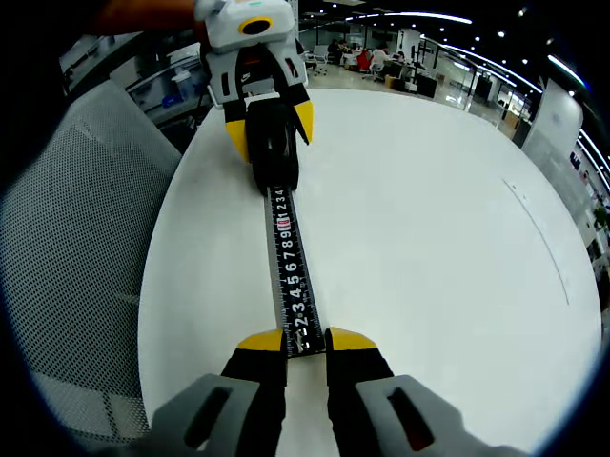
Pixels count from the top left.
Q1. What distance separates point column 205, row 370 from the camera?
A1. 107 mm

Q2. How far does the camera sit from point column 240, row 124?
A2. 167 mm

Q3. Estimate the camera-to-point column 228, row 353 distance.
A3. 117 mm

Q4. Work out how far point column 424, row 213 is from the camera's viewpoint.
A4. 190 mm

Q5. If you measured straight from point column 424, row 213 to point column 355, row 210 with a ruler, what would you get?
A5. 79 mm

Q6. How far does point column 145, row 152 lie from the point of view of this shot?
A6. 207 mm

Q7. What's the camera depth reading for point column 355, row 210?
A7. 191 mm

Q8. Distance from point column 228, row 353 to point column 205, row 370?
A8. 25 mm

